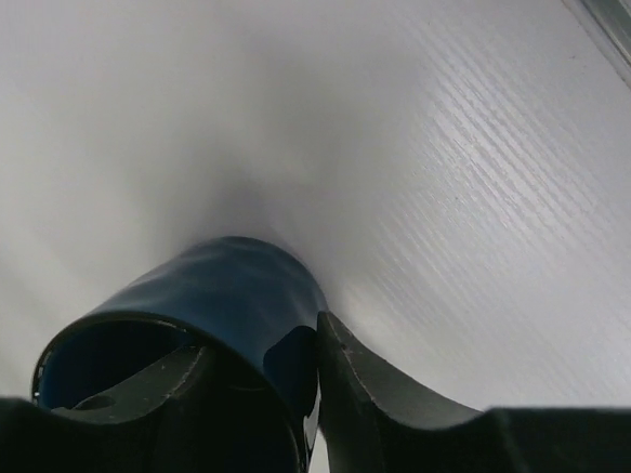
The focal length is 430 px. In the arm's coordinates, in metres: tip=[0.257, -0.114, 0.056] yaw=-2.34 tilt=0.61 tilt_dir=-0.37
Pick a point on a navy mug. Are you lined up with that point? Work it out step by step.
Navy mug: pixel (235, 294)
Going straight down, the gripper lands at: (273, 320)
Gap right in the image ~ -0.013 m
Gap up in the image ~ 0.010 m
Image right, in the arm's axes = (cos(yaw), sin(yaw)) = (cos(-2.34), sin(-2.34)) = (-0.696, -0.718)
Image up, in the arm's axes = (-sin(yaw), cos(yaw)) = (0.718, -0.696)
Move = gap right * image right + gap up * image up = -0.013 * (-0.696, -0.718) + 0.010 * (0.718, -0.696) = (0.016, 0.002) m
Target = tip + move = (0.257, -0.114) + (0.016, 0.002) = (0.273, -0.112) m
Distance to move = sqrt(0.016**2 + 0.002**2) = 0.016 m
Lined up (within 0.02 m)? 0.016 < 0.02, so yes
